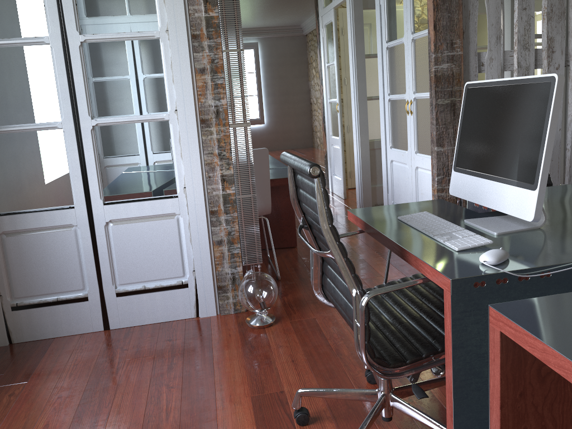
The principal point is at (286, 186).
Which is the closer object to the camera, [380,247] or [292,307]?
[292,307]

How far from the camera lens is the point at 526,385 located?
1067 millimetres

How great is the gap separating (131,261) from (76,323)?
458mm

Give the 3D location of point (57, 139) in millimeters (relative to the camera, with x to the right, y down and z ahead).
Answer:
(-1205, -251, 2612)

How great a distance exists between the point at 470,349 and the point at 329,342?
4.20 feet

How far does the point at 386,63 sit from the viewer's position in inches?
164

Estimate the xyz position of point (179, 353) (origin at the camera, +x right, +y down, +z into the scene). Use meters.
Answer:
(-0.53, 0.83, 2.47)

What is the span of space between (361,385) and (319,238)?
781mm

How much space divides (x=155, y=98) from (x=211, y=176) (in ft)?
1.70

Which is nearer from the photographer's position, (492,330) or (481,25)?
(492,330)

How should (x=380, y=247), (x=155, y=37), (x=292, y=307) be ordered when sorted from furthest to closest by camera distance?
(x=380, y=247)
(x=292, y=307)
(x=155, y=37)

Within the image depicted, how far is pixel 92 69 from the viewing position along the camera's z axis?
2.59 m

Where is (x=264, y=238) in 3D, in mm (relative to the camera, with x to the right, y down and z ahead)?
(-165, 395, 3804)

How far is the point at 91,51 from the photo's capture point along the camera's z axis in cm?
257

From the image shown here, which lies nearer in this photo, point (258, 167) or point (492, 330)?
point (492, 330)

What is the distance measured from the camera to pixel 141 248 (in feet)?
9.10

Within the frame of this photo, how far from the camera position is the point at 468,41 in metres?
2.83

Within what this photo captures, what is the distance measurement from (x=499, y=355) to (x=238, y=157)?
1.90m

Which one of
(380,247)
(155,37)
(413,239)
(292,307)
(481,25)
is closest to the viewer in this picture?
(413,239)

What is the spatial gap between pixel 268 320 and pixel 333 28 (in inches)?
152

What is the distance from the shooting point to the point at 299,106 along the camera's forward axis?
12536mm

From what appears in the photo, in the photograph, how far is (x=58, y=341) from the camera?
8.88ft

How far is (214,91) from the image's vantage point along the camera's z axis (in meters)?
2.68
